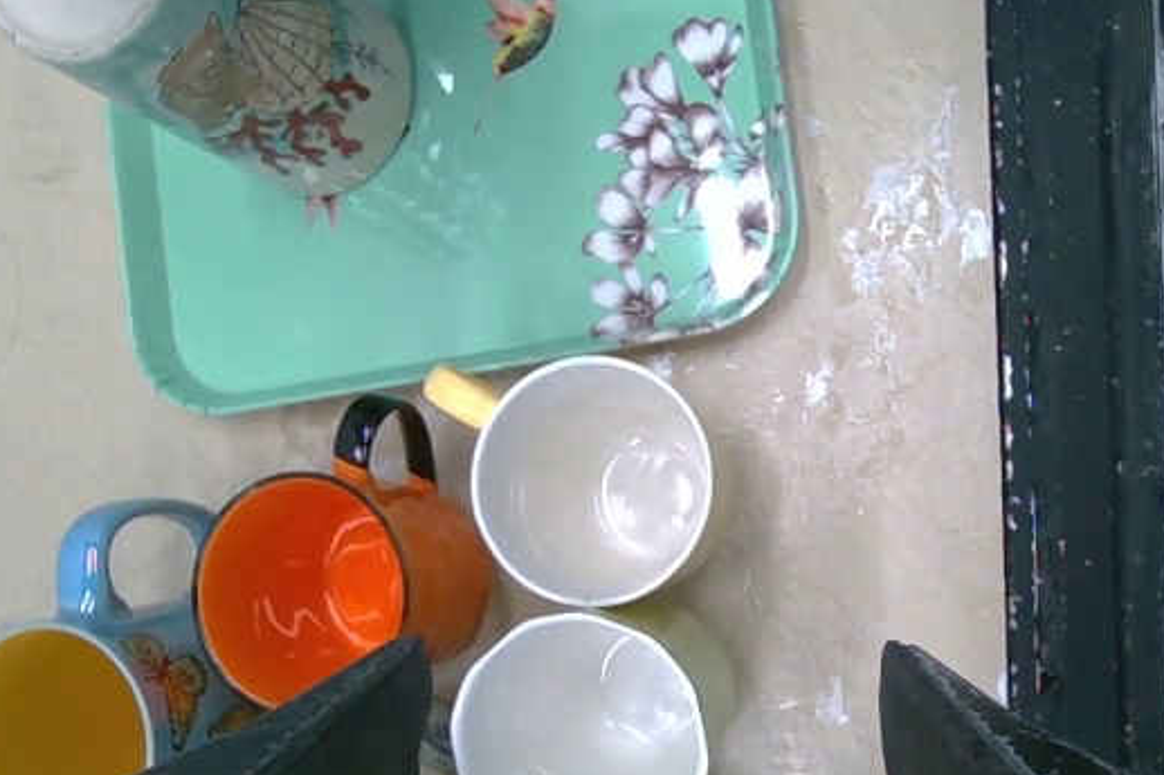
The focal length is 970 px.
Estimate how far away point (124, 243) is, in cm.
44.0
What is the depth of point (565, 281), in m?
0.415
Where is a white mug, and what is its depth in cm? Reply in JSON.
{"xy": [594, 710], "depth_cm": 32.5}
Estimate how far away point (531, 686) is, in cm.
31.5
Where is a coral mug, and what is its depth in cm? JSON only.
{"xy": [342, 564], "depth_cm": 42.2}
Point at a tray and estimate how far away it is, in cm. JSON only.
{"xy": [567, 232], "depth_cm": 41.5}
